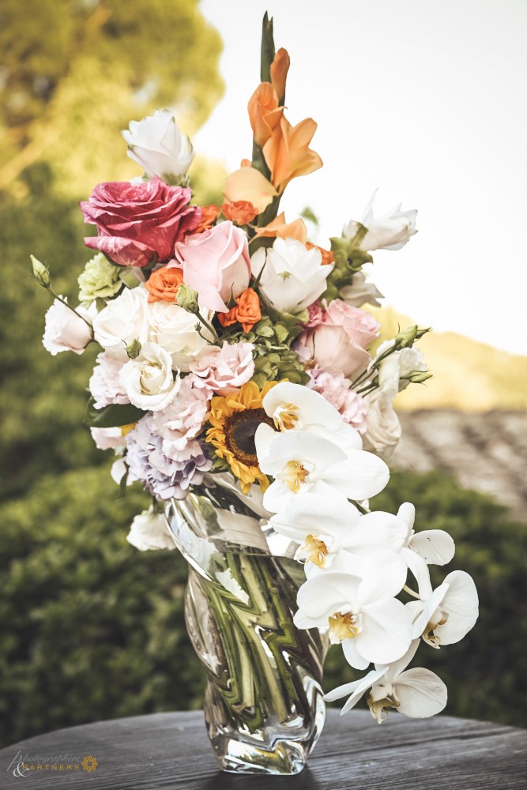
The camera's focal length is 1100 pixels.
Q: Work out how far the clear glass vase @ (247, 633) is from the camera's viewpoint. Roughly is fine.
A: About 0.91 metres.
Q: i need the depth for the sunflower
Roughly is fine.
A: About 0.85 metres.
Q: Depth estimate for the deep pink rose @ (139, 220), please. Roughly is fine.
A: About 0.84 metres.
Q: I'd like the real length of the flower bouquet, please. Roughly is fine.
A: About 0.52 metres.
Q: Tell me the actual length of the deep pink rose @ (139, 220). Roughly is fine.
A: About 0.09 metres.
